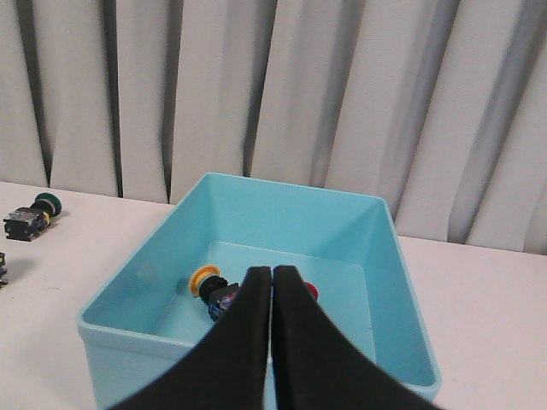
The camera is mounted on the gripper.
point column 406, row 325 depth - 13.5 inches.
point column 459, row 110 depth - 22.7 inches.
point column 406, row 285 depth - 14.5 inches.
point column 249, row 156 depth - 26.2 inches.
point column 113, row 227 depth - 23.9 inches.
